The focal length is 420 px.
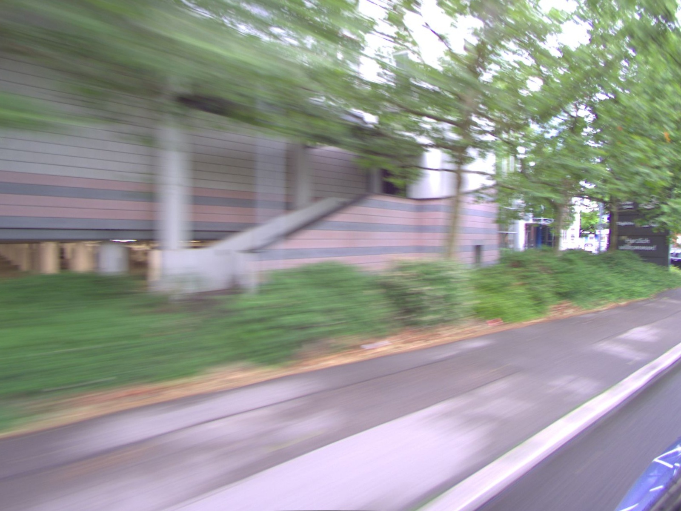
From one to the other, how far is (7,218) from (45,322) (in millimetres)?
8023

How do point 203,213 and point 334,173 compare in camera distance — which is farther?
point 334,173

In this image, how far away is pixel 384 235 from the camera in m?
14.5

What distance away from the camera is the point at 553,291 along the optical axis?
365 inches

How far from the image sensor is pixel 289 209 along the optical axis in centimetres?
1495

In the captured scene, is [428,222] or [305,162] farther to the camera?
[428,222]

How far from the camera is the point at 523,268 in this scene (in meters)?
9.81

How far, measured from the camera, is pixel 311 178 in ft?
51.2

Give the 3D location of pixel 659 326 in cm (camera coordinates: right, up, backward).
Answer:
(599, -128, -815)

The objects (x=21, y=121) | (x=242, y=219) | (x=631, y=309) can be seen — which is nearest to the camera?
(x=21, y=121)

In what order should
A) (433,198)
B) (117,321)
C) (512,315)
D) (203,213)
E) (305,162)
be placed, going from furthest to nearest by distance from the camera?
(433,198), (305,162), (203,213), (512,315), (117,321)

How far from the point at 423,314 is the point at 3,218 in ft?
32.0

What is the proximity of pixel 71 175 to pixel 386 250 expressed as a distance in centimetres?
954

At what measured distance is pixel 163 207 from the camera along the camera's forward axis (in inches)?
435

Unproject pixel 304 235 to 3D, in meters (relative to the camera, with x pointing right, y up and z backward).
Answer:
(-0.96, 0.52, -11.42)

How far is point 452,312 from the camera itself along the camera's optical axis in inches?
269

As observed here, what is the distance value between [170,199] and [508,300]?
838 centimetres

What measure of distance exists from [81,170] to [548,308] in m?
11.5

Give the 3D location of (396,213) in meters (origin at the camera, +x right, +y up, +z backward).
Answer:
(1.99, 1.44, -15.06)

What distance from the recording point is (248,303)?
453cm

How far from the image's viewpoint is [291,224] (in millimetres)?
13733

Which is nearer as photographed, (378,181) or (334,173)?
(334,173)

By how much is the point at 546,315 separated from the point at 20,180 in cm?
1219
